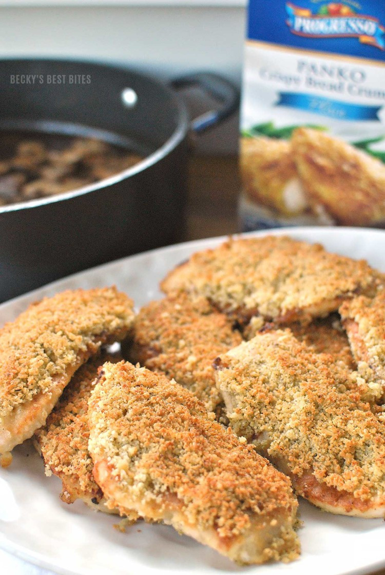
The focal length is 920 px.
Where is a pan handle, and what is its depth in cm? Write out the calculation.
Location: (215, 93)
Endpoints: (193, 73), (226, 118)
Size in pixels = sqrt((226 - 193)^2 + (118 - 73)^2) = 56 px
True size: about 4.3 cm
Depth = focal length * true size / size in pixels = 920 * 4.3 / 56 = 70.6 cm
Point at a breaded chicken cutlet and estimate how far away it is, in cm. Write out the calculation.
Location: (271, 279)
Endpoints: (166, 277), (377, 280)
Size in pixels = sqrt((377 - 166)^2 + (280 - 277)^2) = 211 px
True size: about 13.3 cm
Depth = focal length * true size / size in pixels = 920 * 13.3 / 211 = 58.0 cm
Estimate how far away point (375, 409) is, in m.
0.517
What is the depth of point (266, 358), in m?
0.527
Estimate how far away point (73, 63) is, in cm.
74.6
